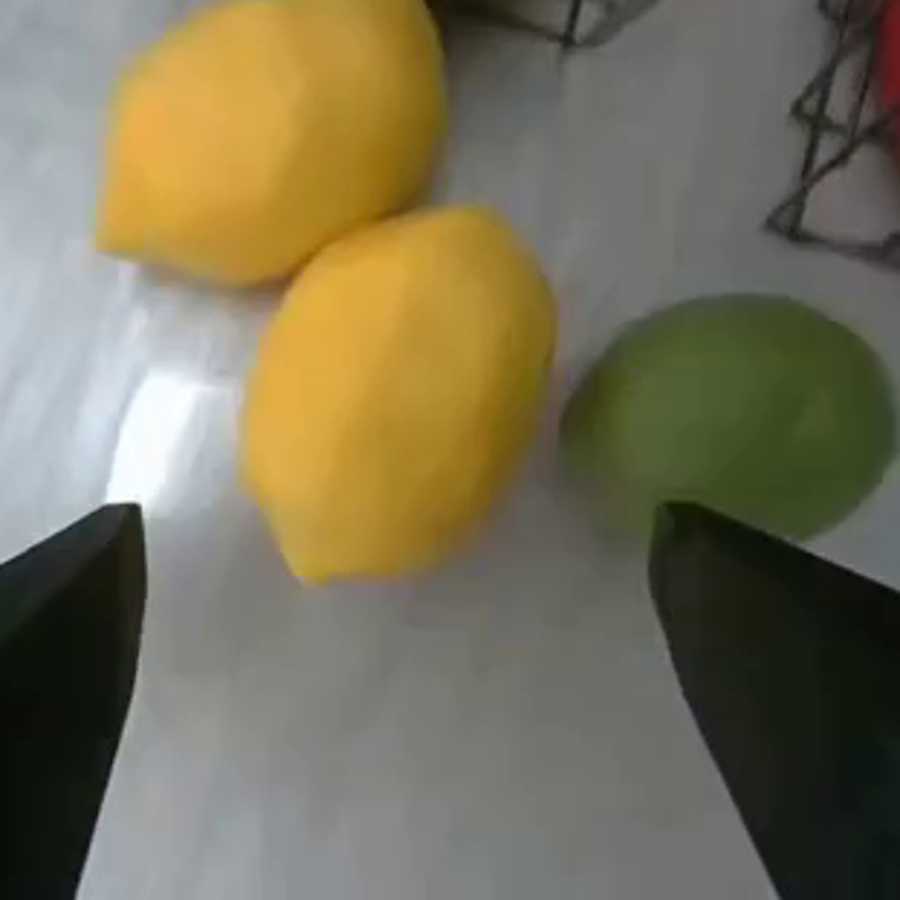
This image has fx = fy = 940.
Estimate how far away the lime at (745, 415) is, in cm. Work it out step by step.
Actual span: about 5.6 cm
Endpoints: (563, 412), (898, 419)
Apparent span = sqrt((898 - 563)^2 + (419 - 412)^2) = 335 px
Distance = focal length * actual span / apparent span = 940 * 5.6 / 335 = 15.7 cm
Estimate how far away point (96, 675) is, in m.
0.089
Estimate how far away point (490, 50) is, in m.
0.205
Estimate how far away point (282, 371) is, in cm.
15.6
